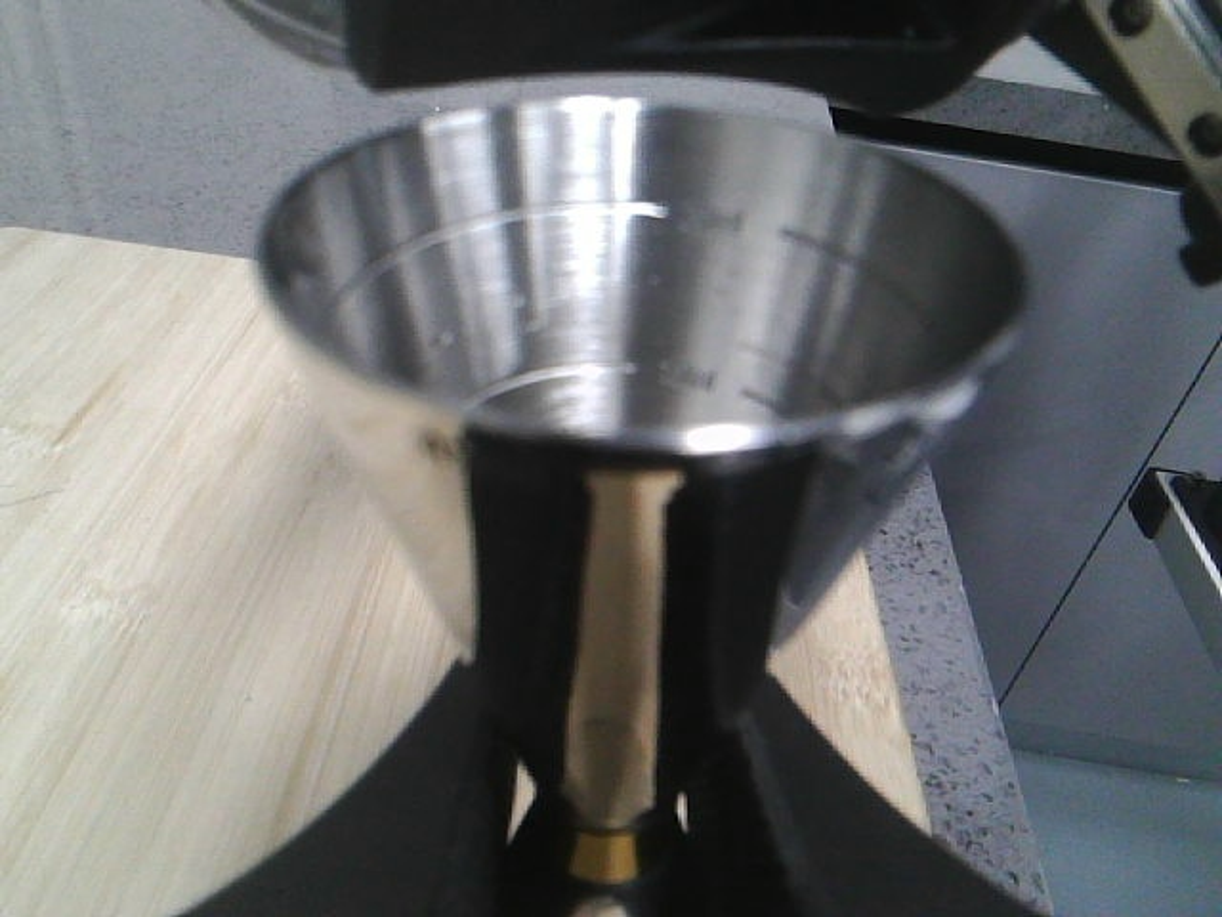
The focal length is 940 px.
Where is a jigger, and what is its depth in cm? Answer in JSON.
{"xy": [634, 352], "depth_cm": 11.2}
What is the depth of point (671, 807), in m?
0.087
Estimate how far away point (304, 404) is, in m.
0.261
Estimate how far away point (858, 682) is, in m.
0.206
